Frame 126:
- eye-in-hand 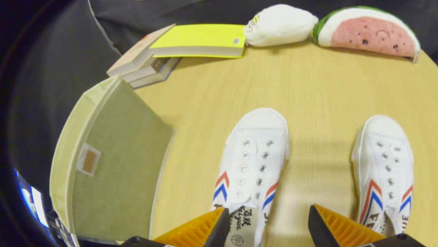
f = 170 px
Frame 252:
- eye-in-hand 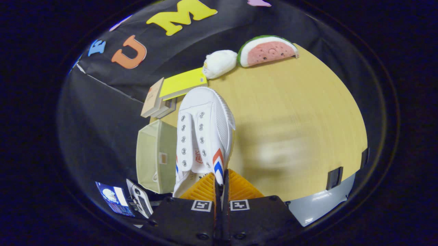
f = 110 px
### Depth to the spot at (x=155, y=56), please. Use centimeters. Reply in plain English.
42.4 centimeters, roughly.

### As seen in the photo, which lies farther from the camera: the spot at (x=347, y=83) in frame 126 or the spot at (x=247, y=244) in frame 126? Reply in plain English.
I think the spot at (x=347, y=83) in frame 126.

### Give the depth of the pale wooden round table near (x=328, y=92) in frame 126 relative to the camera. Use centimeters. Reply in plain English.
Estimated at 24.2 centimeters.

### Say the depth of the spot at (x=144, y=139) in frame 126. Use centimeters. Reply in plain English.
27.6 centimeters or so.

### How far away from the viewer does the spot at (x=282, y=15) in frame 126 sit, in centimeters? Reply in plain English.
30.2 centimeters from the camera.

